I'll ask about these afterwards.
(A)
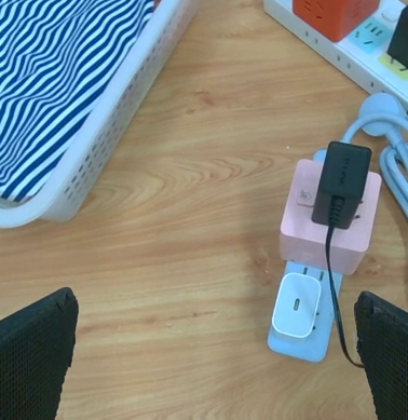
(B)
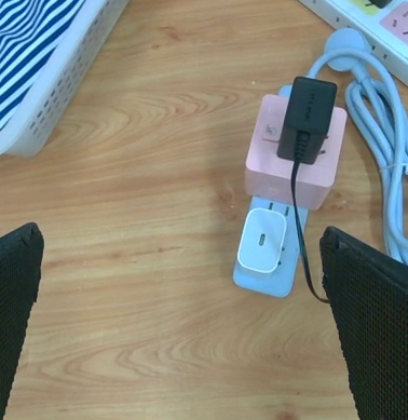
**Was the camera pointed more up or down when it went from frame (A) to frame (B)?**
Down.

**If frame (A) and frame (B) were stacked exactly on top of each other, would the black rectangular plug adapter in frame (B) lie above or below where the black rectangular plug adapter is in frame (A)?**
Above.

